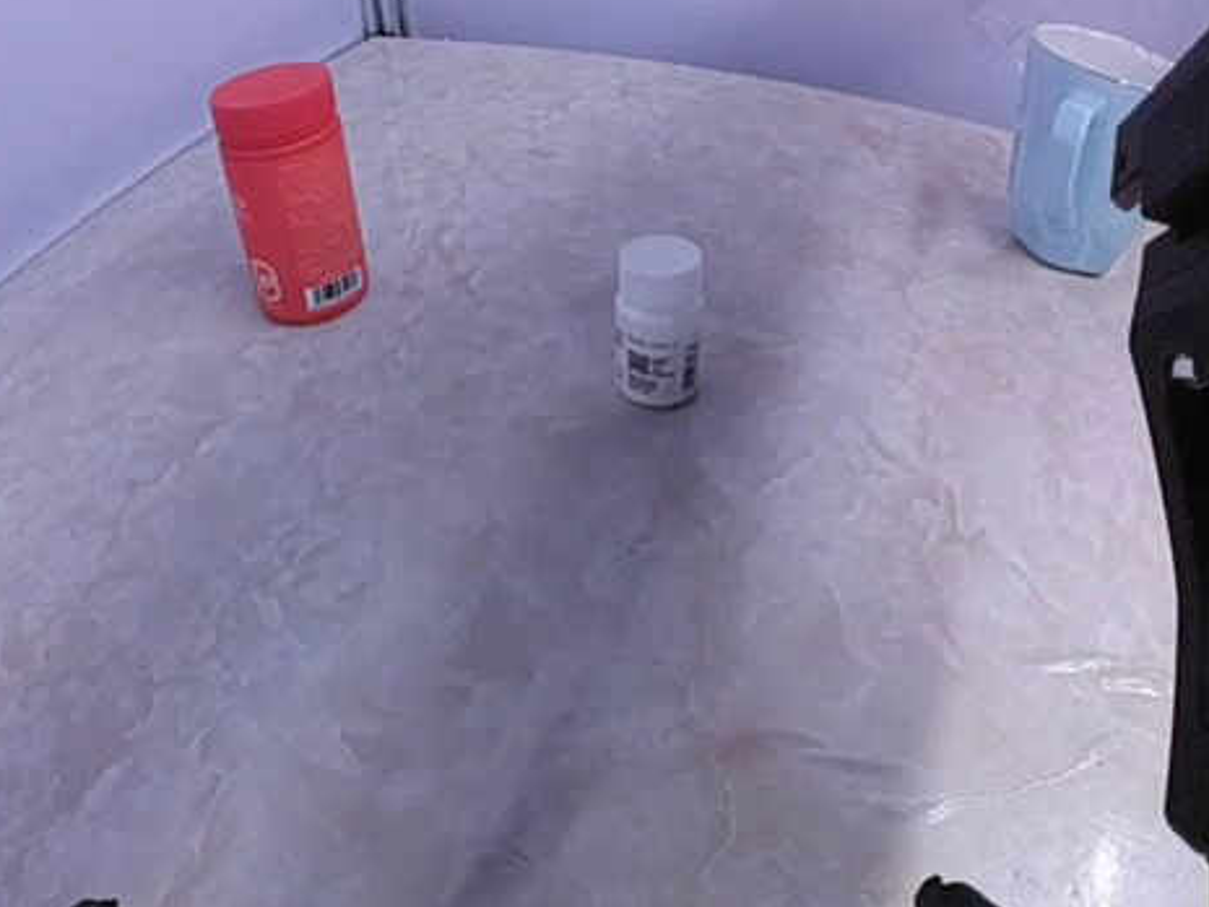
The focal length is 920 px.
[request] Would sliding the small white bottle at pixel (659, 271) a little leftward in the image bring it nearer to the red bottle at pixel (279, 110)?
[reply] yes
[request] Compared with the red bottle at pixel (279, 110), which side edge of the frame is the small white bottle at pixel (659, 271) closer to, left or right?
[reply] right
